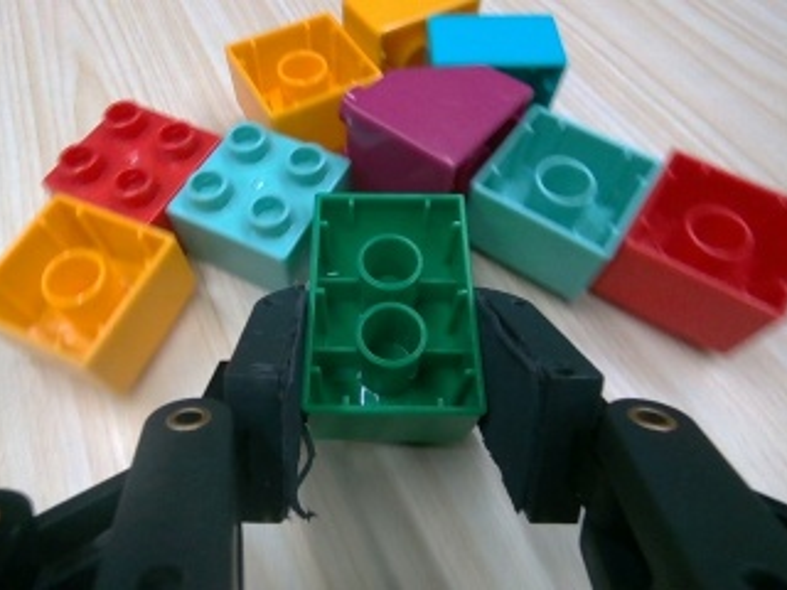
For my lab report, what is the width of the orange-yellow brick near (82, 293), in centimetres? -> ~3.6 cm.
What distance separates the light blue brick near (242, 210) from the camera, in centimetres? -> ~11.9 cm.
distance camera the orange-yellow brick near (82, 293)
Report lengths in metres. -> ~0.117 m.
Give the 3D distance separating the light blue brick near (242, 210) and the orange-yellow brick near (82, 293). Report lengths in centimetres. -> ~3.9 cm.
